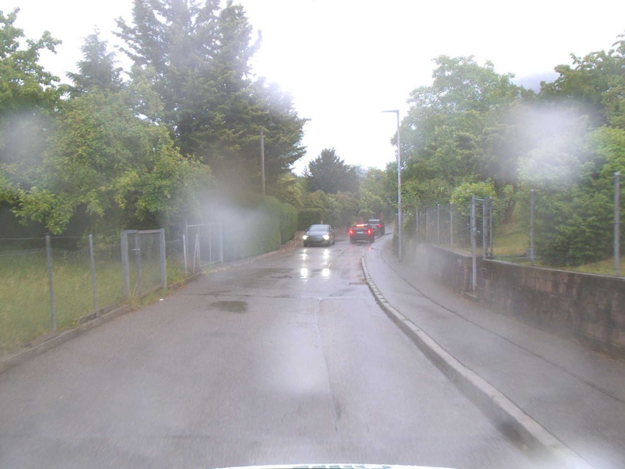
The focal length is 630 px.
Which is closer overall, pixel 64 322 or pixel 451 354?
pixel 451 354

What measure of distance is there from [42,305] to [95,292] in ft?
5.81

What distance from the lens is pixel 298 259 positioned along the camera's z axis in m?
26.8

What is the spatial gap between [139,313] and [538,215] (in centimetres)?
670

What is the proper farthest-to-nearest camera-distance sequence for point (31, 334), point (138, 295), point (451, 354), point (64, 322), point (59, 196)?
point (59, 196), point (138, 295), point (64, 322), point (31, 334), point (451, 354)

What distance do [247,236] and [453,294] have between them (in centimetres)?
1432

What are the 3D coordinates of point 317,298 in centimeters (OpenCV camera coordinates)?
(10, 134, 1395)

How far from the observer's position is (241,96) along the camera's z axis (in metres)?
37.7

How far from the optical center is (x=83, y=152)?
16.3 metres

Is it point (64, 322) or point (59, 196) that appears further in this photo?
point (59, 196)

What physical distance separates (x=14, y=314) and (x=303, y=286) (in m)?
8.73

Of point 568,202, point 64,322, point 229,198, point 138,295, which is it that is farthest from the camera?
point 229,198

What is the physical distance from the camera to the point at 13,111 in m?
16.9

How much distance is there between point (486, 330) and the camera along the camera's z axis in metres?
8.70

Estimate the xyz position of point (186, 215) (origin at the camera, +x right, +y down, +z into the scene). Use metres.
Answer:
(-4.77, -0.70, 23.79)

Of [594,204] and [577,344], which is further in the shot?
[594,204]

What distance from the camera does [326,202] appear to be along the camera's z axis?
188 ft

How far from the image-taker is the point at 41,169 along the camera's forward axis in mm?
17235

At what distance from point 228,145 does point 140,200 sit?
21461mm

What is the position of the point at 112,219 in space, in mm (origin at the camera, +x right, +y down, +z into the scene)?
(-5597, -403, 17583)

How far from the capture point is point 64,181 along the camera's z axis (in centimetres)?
1678

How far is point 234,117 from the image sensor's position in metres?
39.2

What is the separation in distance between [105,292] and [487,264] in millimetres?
6784
